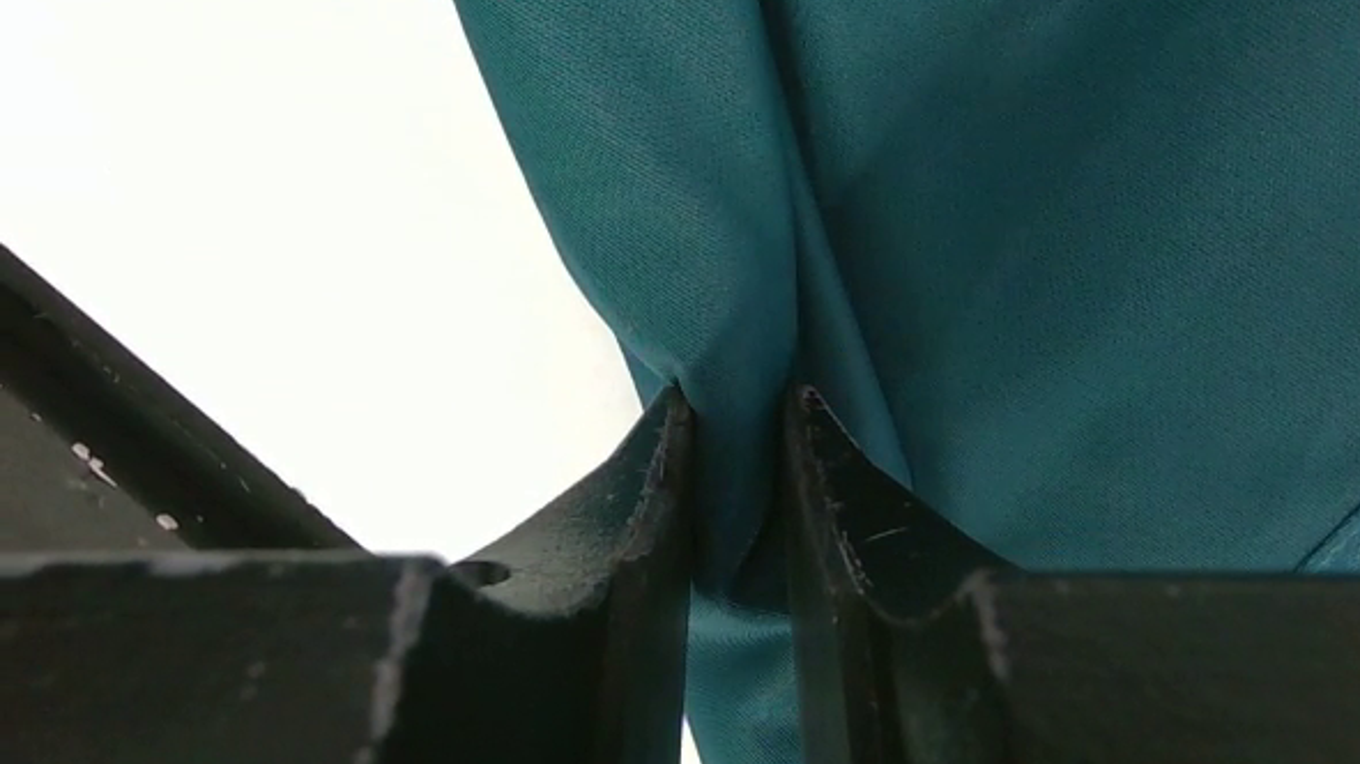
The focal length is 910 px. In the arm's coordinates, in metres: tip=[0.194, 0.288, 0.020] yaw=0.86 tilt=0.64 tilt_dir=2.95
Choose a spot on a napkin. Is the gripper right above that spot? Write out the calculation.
Napkin: at (1105, 88)
Spot straight below the gripper: (757, 374)
Offset right in the picture: about 0.051 m
Offset up in the picture: about 0.051 m
Picture right, in the arm's axes = (cos(yaw), sin(yaw)) = (cos(0.86), sin(0.86)) = (0.652, 0.758)
Picture up, in the arm's axes = (-sin(yaw), cos(yaw)) = (-0.758, 0.652)
Move = offset right * picture right + offset up * picture up = 0.051 * (0.652, 0.758) + 0.051 * (-0.758, 0.652) = (-0.005, 0.072) m
Goal = tip + move = (0.194, 0.288) + (-0.005, 0.072) = (0.189, 0.360) m
Length of the move = sqrt((-0.005)^2 + 0.072^2) = 0.072 m
Lined up (within 0.02 m)? 0.072 >= 0.02, so no
